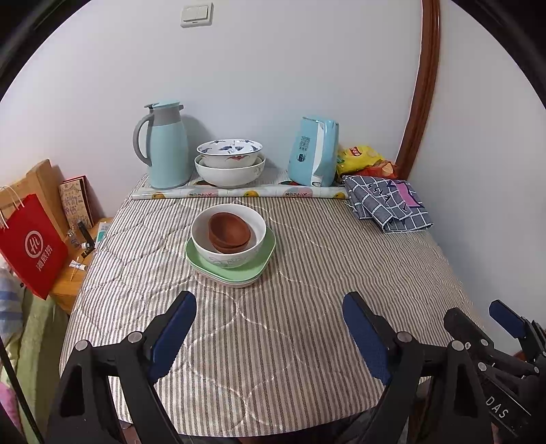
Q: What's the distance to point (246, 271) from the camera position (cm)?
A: 34 cm
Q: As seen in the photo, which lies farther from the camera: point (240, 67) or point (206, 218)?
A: Point (240, 67)
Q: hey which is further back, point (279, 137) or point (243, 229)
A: Point (279, 137)
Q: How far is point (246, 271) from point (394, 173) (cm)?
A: 54 cm
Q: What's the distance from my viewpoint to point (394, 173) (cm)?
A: 55 cm
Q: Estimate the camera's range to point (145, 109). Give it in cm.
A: 48 cm
